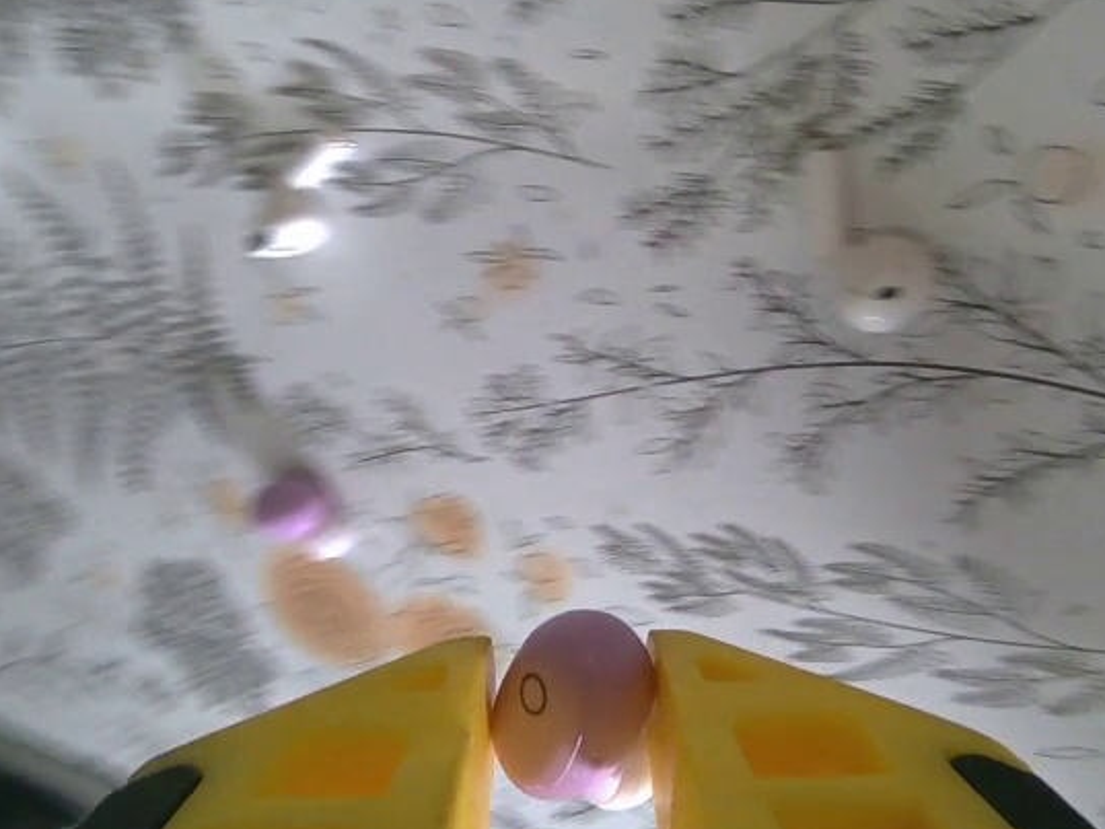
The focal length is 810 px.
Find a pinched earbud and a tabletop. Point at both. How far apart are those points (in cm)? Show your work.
Pinched earbud: pixel (560, 706), depth ~ 8.2 cm
Tabletop: pixel (721, 490), depth ~ 16.4 cm
Difference in the image plane ~ 3.4 cm
Depth difference = 16.4 - 8.2 = 8.2 cm
Total distance = sqrt(difference in the image plane**2 + depth difference**2) = sqrt(3.4**2 + 8.2**2) = 8.9 cm
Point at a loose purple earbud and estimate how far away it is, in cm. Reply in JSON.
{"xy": [293, 505], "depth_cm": 20.1}
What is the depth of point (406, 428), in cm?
19.1
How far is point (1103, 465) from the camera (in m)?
0.13
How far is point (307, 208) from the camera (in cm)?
17.6
